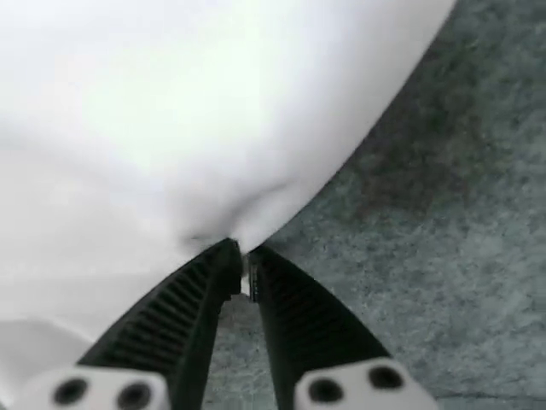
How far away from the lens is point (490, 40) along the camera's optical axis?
0.090 m

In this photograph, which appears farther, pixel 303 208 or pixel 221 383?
pixel 221 383

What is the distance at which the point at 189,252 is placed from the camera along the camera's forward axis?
12.2 centimetres

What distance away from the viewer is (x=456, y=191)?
0.115 m

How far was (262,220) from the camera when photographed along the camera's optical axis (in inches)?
4.55

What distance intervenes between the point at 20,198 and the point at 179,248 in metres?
0.047

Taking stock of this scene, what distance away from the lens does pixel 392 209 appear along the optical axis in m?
0.118

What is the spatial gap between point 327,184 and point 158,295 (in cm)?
5.5

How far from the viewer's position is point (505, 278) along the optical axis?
5.46 inches

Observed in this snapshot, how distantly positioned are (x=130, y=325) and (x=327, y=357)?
0.046 m

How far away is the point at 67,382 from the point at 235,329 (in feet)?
0.252

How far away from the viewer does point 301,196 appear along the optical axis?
0.365 ft

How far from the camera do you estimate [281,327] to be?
0.316 ft

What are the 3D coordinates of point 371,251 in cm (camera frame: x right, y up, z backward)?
(3.4, -1.7, -12.8)

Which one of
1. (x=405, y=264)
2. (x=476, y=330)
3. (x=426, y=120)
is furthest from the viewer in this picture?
(x=476, y=330)

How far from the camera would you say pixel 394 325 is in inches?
5.91

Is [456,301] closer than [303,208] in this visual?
No

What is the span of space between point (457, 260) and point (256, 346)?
0.264ft

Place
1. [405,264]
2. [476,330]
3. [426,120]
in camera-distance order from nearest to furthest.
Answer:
1. [426,120]
2. [405,264]
3. [476,330]

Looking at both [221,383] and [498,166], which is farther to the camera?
[221,383]

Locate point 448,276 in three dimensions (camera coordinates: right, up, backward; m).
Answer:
(0.063, -0.027, -0.136)

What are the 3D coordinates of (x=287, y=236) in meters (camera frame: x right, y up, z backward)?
(0.006, -0.011, -0.120)

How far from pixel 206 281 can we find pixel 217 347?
56 mm
